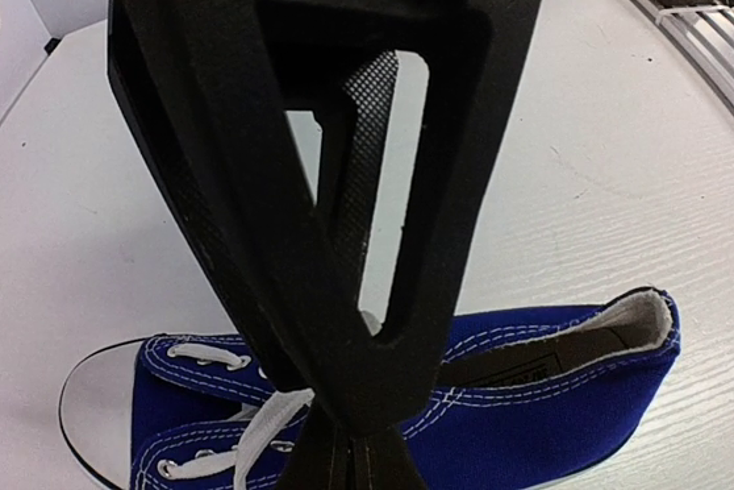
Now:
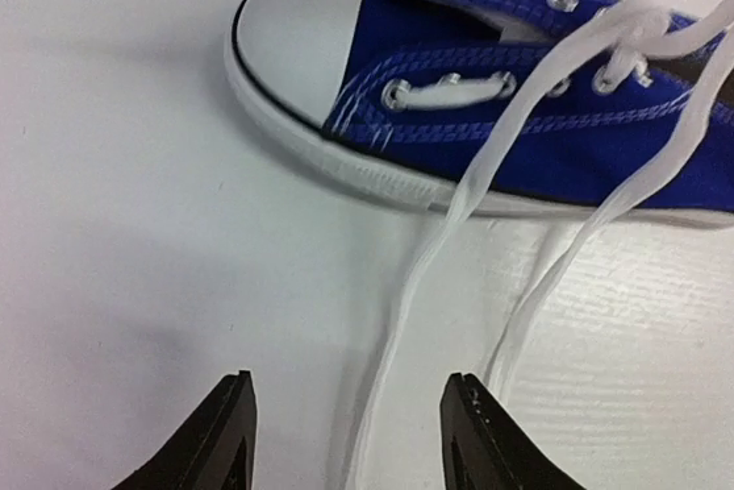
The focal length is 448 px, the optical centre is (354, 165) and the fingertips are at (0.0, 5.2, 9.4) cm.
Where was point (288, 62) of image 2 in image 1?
[97, 444]
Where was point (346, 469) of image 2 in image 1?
out of view
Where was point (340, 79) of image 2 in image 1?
[129, 459]
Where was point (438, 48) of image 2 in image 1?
[184, 432]
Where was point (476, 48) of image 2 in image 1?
[210, 429]
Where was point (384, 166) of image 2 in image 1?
out of view
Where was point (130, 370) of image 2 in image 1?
out of view
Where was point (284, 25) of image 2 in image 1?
[88, 415]
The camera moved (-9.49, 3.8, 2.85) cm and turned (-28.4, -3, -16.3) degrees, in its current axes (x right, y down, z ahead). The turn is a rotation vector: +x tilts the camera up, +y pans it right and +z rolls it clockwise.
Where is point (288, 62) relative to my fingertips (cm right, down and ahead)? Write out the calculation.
Match in image 1: (97, 444)
Lens distortion: too large to triangulate
Depth ≈ 14.9 cm
Right of the camera = (x − centre x) × depth ÷ focal length = (288 − 354) × 14.9 ÷ 448 = -2.2 cm
Down from the camera = (y − centre y) × depth ÷ focal length = (62 − 165) × 14.9 ÷ 448 = -3.4 cm
Offset = (right, down, depth) − fingertips = (-2.2, -3.4, 14.9) − (0.0, 5.2, 9.4) = (-2.2, -8.6, 5.5) cm
Would the fingertips close on that exact spot? no
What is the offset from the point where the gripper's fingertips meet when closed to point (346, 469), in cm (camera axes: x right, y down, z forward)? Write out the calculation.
Match in image 1: out of view, so can't triangulate
Depth ≈ 14.4 cm
Right of the camera ≈ -0.3 cm
Down from the camera ≈ 11.6 cm
Offset = (right, down, depth) − fingertips = (-0.3, 11.6, 14.4) − (0.0, 5.2, 9.4) = (-0.3, 6.4, 5.0) cm
Would the fingertips close on that exact spot? no
